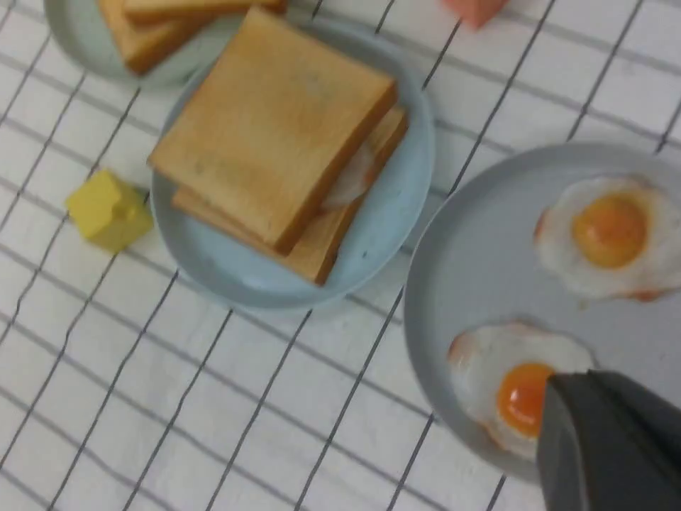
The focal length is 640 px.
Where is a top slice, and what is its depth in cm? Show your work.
Location: (287, 105)
Opposite edges: (216, 209), (328, 47)
Apparent size = √((328 − 216)² + (209 − 47)²) = 197 px
True size ≈ 11.9 cm
Depth = focal length × true size / apparent size = 640 × 11.9 / 197 = 38.7 cm
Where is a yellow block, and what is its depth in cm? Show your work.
Location: (108, 211)
Opposite edges: (85, 183), (132, 242)
Apparent size = √((132 − 85)² + (242 − 183)²) = 75 px
True size ≈ 4.9 cm
Depth = focal length × true size / apparent size = 640 × 4.9 / 75 = 41.8 cm
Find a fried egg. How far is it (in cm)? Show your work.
Location: (621, 245)
Opposite edges: (566, 190), (666, 291)
Apparent size = √((666 − 566)² + (291 − 190)²) = 142 px
True size ≈ 7.7 cm
Depth = focal length × true size / apparent size = 640 × 7.7 / 142 = 34.7 cm
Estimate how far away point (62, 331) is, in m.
0.446
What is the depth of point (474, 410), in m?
0.357
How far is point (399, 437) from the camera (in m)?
0.372
